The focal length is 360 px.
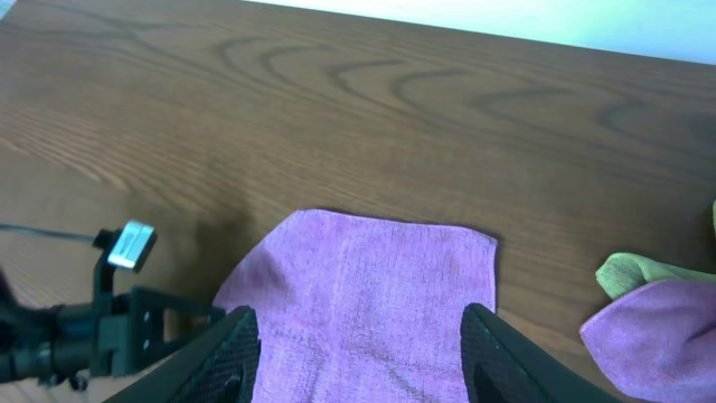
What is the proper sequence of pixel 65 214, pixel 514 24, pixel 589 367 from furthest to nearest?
1. pixel 65 214
2. pixel 514 24
3. pixel 589 367

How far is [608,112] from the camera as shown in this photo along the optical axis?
401 mm

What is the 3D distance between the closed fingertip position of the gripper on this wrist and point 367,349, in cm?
29.0

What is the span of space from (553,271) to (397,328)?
0.537ft

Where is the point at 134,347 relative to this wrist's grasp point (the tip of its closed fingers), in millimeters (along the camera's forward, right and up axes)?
(181, -169, -79)

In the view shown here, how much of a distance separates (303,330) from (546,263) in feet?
0.841

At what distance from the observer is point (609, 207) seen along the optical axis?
36.6cm

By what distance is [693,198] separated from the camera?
35.4 cm

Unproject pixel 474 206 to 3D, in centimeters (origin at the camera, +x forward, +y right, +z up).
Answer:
(39.4, 13.1, -0.7)

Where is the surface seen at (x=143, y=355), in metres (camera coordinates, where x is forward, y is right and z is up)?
(0.281, -0.165, -0.122)

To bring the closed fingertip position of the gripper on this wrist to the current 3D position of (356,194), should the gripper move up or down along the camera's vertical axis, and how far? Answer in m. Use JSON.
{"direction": "up", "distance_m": 0.041}

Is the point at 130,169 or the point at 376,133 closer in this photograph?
the point at 376,133

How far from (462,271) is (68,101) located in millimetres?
653

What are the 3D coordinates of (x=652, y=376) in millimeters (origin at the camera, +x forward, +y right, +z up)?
(282, 234, -139)

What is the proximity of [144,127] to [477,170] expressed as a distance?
46.7cm

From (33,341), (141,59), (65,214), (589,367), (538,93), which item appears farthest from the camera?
(141,59)

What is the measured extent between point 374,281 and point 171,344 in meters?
0.195

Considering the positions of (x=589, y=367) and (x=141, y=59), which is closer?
(x=589, y=367)

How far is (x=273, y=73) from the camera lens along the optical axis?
51.6 cm

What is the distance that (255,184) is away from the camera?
45.8 cm

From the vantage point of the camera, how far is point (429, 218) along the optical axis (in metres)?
0.399

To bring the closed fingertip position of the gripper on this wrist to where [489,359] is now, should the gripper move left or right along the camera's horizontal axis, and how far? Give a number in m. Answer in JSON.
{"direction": "right", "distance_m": 0.029}

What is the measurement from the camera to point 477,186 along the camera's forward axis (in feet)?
1.316

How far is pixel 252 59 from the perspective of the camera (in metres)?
0.533

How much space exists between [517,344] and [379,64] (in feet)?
1.525

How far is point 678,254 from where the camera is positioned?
13.36 inches

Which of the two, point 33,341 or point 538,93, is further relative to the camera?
point 538,93
